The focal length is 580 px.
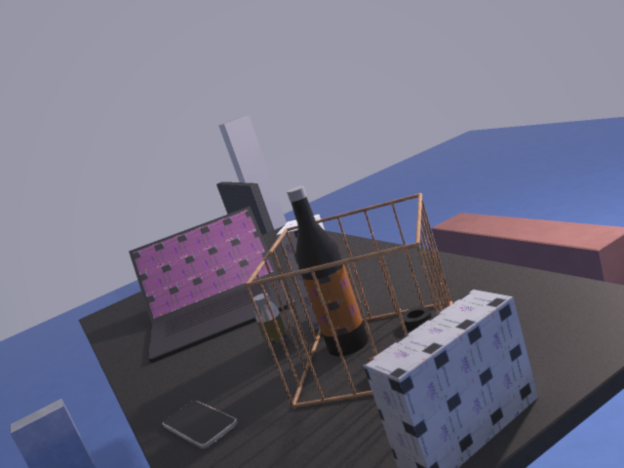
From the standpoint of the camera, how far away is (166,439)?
3.094 ft

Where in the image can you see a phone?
[200, 423]

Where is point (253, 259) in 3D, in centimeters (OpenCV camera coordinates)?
(-15.6, 6.8, 153.4)

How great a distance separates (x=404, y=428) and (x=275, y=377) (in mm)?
405

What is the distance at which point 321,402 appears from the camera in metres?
0.890

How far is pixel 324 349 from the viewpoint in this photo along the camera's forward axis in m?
1.062

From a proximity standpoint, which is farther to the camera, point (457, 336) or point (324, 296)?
point (324, 296)

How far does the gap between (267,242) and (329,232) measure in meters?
0.236

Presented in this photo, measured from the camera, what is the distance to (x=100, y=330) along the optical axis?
1.595 metres

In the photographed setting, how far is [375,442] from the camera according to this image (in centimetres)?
76.6

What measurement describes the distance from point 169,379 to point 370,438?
1.708ft

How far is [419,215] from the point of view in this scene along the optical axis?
2.920ft

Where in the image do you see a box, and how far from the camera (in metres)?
[452,382], 0.660 metres

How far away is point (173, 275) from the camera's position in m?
1.517

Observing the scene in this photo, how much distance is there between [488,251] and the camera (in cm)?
225.3

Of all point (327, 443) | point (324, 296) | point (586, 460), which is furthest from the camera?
point (586, 460)

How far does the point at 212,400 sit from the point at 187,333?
330mm

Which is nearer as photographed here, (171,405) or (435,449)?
(435,449)

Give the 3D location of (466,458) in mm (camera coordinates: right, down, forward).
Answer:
(181, 263, 680)

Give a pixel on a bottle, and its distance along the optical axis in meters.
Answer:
(270, 324), 1.107 meters
